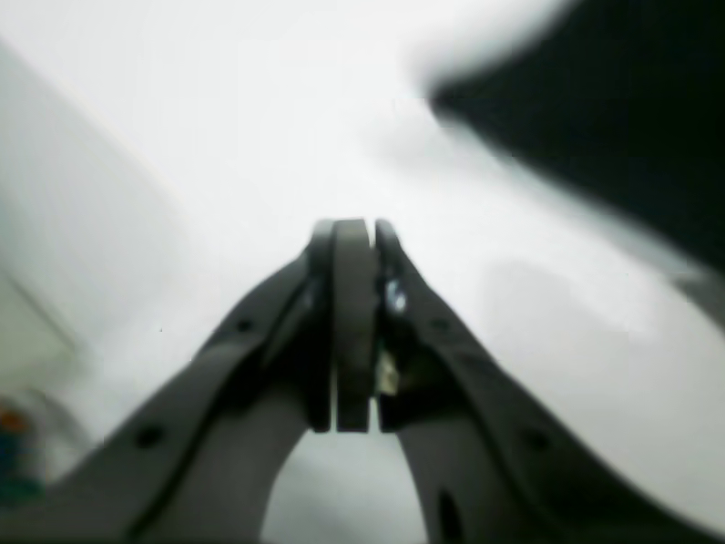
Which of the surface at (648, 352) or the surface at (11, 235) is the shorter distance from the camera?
The surface at (648, 352)
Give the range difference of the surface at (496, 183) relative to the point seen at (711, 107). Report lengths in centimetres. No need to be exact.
4cm
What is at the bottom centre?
A black gripper
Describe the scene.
A black gripper reaches up from the bottom of the frame over a plain white surface. A blurry dark shape with a corner pointing left fills the upper right. At the lower left edge there is a blurry pale object and a small patch of orange and teal.
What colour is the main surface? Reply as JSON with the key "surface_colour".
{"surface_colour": "white"}
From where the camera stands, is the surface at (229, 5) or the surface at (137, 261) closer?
The surface at (229, 5)
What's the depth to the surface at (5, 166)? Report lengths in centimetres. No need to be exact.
40cm
